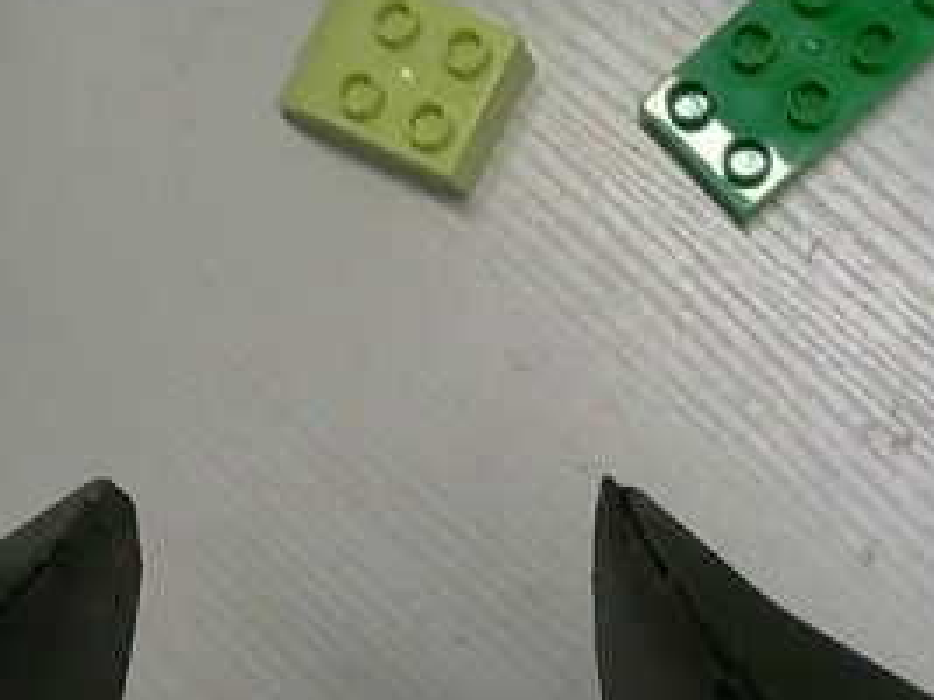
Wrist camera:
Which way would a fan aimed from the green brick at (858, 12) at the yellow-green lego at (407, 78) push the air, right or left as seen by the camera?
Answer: left
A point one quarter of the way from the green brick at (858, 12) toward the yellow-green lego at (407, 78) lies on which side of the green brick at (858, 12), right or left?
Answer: left
